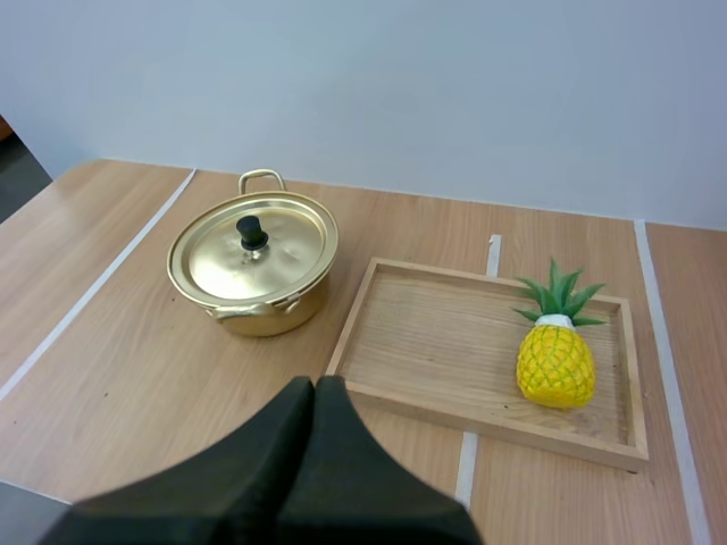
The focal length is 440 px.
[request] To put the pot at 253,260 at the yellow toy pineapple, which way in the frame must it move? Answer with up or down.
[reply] Down
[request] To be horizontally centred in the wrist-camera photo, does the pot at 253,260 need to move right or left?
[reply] Right
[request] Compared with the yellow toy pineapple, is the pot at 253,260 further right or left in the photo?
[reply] Left
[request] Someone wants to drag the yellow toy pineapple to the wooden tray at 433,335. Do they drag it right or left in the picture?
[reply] Left
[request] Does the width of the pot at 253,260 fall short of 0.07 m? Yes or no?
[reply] No
